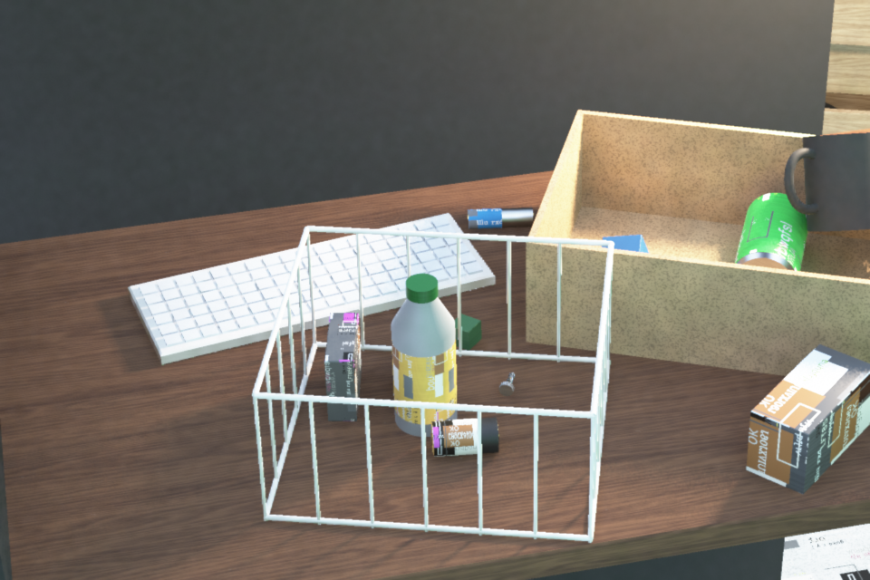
- dist the bolt @ [507, 386] to the keyboard @ [259, 285]? Tell me briefly.
- Taking depth into account, the bolt @ [507, 386] and the keyboard @ [259, 285] are 0.31 meters apart.
- dist pixel [650, 201] to the bottle @ [423, 355]? Tell me briefly.
- Taking depth into account, pixel [650, 201] and the bottle @ [423, 355] are 0.45 meters apart.
- dist pixel [768, 128] to the cube @ [468, 332]? Tell me briefly.
- Taking depth into account, pixel [768, 128] and the cube @ [468, 332] are 0.69 meters apart.
- dist pixel [31, 174] to pixel [662, 265]? Tell me briefly.
- Taking depth into account, pixel [31, 174] and pixel [662, 265] are 0.81 meters apart.
- dist pixel [867, 310] to pixel [154, 352]? Tell me briefly.
- Taking depth into account, pixel [867, 310] and pixel [154, 352] are 0.70 meters apart.
